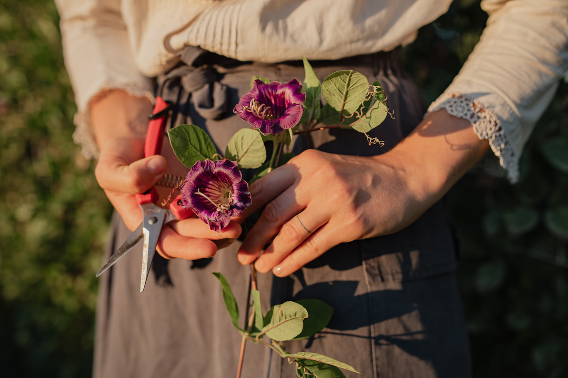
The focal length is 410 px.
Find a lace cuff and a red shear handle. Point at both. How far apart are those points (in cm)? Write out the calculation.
Lace cuff: at (483, 131), depth ≈ 32.8 cm
Red shear handle: at (153, 145), depth ≈ 35.0 cm
Difference across the image ≈ 27.3 cm
Depth difference = 35.0 - 32.8 = 2.2 cm
Straight-line distance = √(difference across the image² + depth difference²) = √(27.3² + 2.2²) = 27.4 cm
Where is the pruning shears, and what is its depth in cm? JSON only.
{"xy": [149, 202], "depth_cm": 32.8}
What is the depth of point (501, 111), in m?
0.33
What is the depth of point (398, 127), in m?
0.36
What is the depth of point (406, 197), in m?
0.31
